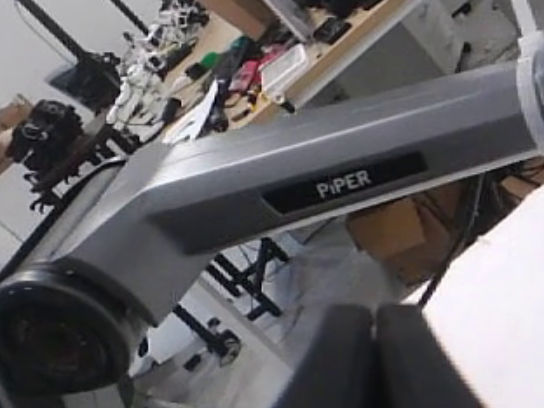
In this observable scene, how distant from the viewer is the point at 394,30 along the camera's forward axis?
3209 millimetres

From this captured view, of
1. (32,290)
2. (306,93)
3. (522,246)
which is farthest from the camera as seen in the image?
(306,93)

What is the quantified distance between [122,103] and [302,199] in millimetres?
2408

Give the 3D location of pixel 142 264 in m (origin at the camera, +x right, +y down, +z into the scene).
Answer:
(-0.054, 0.025, 0.369)

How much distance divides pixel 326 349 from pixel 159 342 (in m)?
3.335

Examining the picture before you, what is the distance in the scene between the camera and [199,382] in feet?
9.922

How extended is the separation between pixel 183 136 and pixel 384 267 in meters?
0.666

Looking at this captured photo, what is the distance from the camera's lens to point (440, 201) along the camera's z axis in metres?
2.239

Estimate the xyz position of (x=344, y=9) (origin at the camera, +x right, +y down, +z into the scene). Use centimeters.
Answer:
(17.1, -46.5, 200.6)

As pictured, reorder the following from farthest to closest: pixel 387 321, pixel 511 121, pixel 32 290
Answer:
pixel 32 290
pixel 511 121
pixel 387 321

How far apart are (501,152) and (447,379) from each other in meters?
0.228

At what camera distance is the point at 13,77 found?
17.313 ft

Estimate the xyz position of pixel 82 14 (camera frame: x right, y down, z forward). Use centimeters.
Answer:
(-111.0, -112.1, 513.2)

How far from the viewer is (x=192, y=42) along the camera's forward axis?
3.574m

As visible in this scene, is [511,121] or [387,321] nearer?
[387,321]

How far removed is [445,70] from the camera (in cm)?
325.3

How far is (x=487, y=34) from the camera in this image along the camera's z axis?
3372 millimetres

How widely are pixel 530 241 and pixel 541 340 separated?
13.1 cm

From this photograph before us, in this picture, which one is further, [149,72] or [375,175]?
[149,72]

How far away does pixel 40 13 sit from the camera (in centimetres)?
278.4

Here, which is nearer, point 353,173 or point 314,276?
point 353,173

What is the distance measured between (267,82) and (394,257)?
66.0cm

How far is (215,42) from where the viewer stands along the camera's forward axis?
3.203 metres
